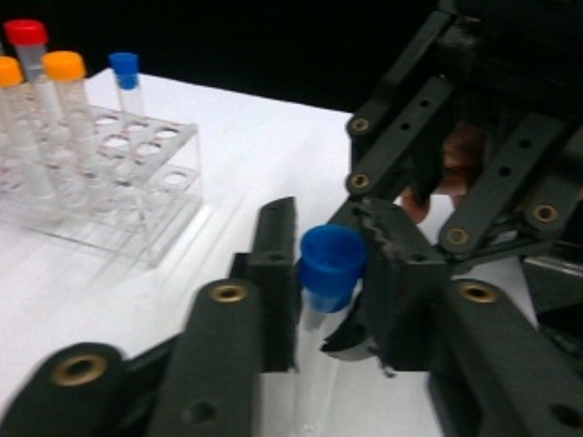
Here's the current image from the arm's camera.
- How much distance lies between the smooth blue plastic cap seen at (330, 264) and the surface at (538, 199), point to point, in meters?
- Estimated: 0.060 meters.
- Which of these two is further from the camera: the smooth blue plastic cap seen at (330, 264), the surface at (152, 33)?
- The farther one is the surface at (152, 33).
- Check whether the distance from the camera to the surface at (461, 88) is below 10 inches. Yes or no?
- yes
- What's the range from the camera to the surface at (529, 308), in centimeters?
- Estimated at 27.6 centimeters.
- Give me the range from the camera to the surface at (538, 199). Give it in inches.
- Looks like 4.2 inches.
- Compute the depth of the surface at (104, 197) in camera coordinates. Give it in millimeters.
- Somewhere near 254 millimeters.
